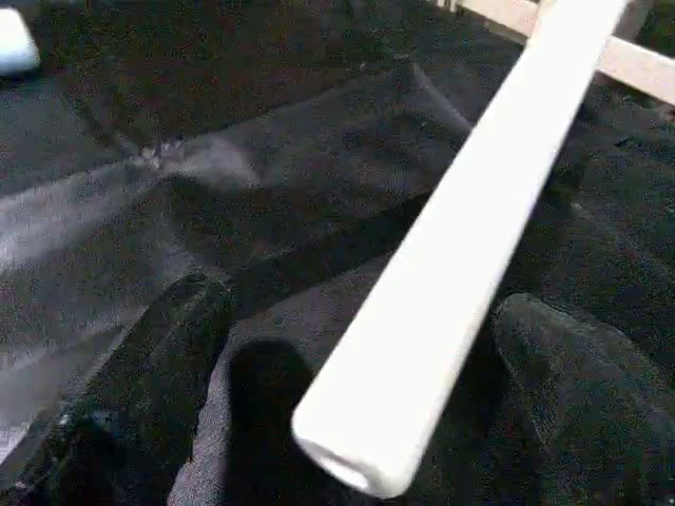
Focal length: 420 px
<question>Out of the spot at pixel (x=101, y=447) and the spot at pixel (x=244, y=464), which is closer in? Answer in a sentence.</question>
<answer>That's the spot at pixel (x=101, y=447).</answer>
<question>From this vantage point, how far off is the spot at pixel (x=45, y=440)? Tell me briefly.</question>
<answer>About 5.6 cm from the camera.</answer>
<question>What depth does the camera see the spot at pixel (x=276, y=491) at? Tell me briefly.</question>
<answer>About 9.8 cm.</answer>
<question>Estimate how far from the lens the spot at pixel (x=75, y=425) is. Answer in a sentence.</question>
<answer>It's 5.8 cm away.</answer>
